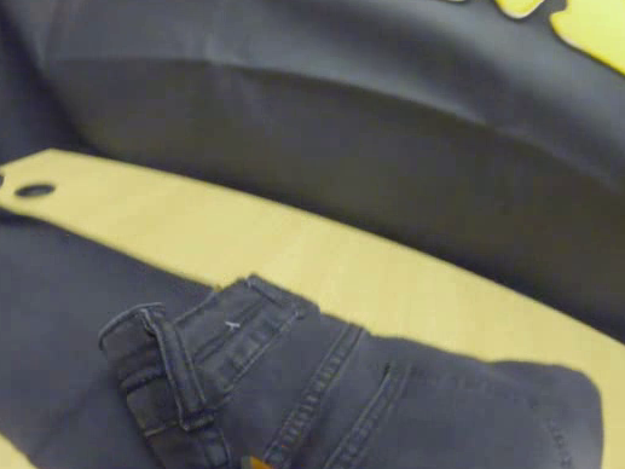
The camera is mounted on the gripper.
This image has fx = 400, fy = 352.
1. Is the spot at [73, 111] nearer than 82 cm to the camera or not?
Yep.
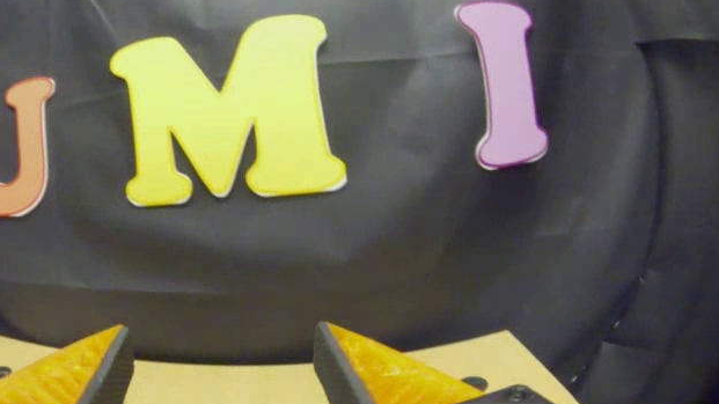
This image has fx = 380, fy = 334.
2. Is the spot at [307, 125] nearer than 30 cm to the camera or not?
Nope.
